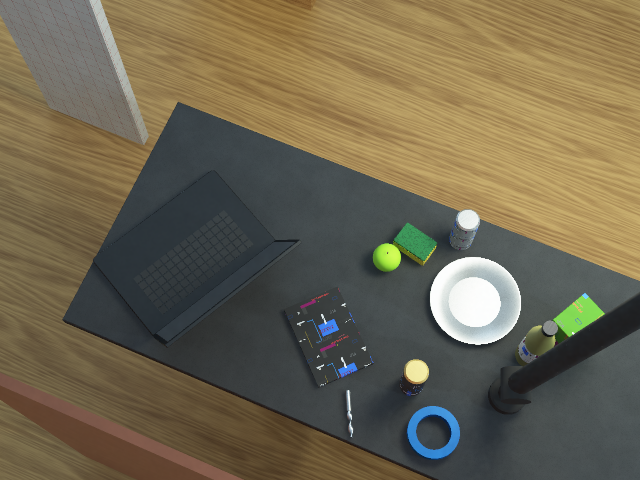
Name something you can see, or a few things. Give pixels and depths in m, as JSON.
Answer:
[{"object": "plate", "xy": [475, 300], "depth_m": 2.316}]

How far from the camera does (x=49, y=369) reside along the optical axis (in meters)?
3.03

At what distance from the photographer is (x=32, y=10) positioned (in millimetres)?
2695

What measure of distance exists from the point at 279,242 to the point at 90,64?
3.094 ft

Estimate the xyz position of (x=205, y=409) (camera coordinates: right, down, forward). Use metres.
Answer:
(-0.336, 0.498, 2.992)

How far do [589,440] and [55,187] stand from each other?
1.86 m

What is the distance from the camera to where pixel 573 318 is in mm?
2135

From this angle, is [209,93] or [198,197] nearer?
[198,197]

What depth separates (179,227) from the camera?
2.37m

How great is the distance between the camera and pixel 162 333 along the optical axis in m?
2.21

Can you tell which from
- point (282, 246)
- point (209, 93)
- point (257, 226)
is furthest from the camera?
point (209, 93)

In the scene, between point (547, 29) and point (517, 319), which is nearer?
point (517, 319)

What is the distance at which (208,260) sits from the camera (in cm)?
234.0

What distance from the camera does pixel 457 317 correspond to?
90.63 inches

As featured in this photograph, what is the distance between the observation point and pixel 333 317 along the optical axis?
2295 millimetres

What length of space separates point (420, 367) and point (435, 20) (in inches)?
65.71

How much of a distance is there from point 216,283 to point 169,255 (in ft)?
0.42

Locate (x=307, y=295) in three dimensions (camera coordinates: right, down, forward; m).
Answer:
(-0.029, 0.127, 2.324)
